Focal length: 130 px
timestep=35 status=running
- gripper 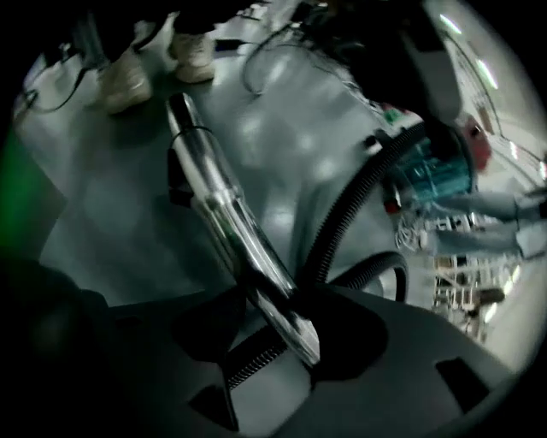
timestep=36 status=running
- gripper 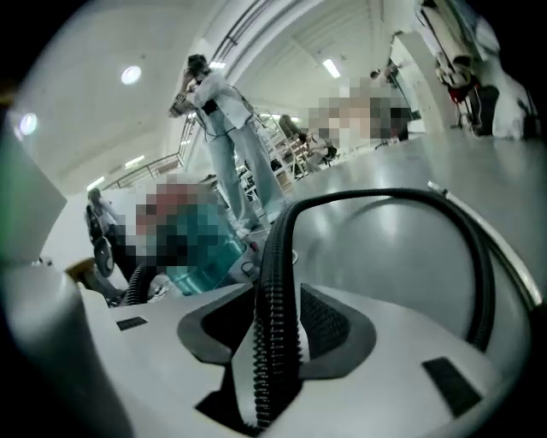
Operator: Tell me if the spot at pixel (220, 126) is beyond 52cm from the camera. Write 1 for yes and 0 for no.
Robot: 1
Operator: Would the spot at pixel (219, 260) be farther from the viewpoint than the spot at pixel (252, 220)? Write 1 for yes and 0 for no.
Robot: 0
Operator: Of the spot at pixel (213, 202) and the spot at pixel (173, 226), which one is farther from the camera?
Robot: the spot at pixel (213, 202)
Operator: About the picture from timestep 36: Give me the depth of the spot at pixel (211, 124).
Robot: ~71cm
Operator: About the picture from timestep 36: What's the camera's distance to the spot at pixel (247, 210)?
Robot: ~96cm
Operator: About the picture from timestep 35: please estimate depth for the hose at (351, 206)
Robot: ~15cm
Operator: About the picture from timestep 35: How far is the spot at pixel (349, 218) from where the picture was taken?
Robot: ~15cm
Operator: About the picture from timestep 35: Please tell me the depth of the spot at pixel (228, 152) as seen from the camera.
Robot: ~19cm
